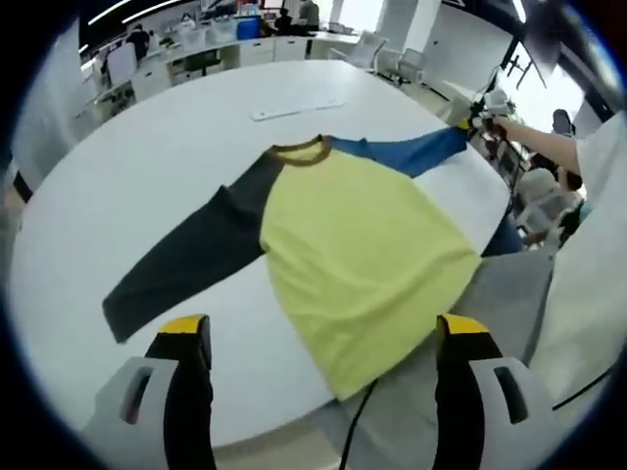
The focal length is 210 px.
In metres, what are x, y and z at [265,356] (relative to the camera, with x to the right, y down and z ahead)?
(-0.070, 0.159, 0.220)

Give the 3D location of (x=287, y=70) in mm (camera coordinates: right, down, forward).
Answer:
(-155, -719, 724)

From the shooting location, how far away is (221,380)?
0.627 ft

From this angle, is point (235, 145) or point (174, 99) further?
point (174, 99)

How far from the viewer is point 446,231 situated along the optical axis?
363mm

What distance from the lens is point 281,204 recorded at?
0.337 meters

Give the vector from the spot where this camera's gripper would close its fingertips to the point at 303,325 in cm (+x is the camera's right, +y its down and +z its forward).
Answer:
(-2.1, 7.2, 12.3)

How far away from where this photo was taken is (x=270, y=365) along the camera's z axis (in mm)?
215

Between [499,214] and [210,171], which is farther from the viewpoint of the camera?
[499,214]

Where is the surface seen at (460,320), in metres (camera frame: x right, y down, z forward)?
(0.074, 0.048, 0.085)

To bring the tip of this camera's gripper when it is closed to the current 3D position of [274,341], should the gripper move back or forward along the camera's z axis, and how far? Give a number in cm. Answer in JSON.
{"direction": "forward", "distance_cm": 10.9}

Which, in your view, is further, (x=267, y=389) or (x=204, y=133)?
(x=204, y=133)

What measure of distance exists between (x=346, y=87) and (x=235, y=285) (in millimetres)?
795

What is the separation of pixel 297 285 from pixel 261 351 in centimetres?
10.3

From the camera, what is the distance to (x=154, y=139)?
1.302 ft

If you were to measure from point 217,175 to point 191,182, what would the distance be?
5.7 cm

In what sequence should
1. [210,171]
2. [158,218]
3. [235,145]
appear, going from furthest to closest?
[235,145] → [210,171] → [158,218]

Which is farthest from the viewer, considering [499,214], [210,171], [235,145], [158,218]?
[499,214]

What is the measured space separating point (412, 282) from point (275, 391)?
0.253 meters

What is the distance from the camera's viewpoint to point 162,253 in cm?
25.9

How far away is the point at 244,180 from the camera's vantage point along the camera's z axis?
352mm

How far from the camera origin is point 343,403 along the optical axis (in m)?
0.199

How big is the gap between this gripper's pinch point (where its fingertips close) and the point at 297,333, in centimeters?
14.6

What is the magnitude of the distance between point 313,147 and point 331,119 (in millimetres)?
155

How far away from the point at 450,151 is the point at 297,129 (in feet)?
1.429

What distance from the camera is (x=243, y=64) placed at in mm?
1571

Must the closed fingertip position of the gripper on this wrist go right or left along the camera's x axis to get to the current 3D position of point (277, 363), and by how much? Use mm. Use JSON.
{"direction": "left", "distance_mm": 53}
